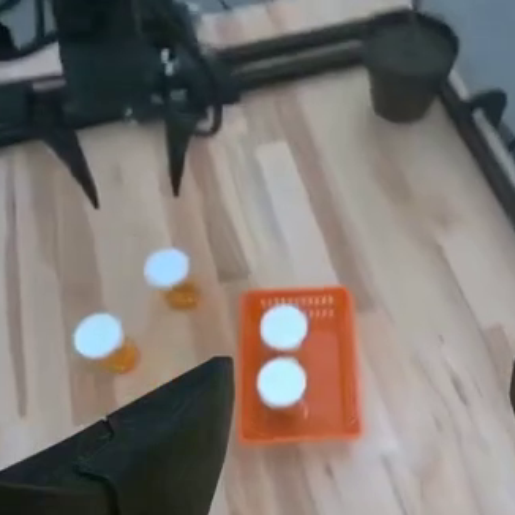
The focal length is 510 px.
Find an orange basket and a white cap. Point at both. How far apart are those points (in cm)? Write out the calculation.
Orange basket: at (329, 421), depth ≈ 51.7 cm
White cap: at (283, 376), depth ≈ 47.0 cm
Offset across the image ≈ 6.8 cm
Depth offset = 51.7 - 47.0 = 4.7 cm
Distance = √(offset across the image² + depth offset²) = √(6.8² + 4.7²) = 8.3 cm
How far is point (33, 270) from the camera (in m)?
0.60
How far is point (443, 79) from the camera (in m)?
0.64
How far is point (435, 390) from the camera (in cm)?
53.4
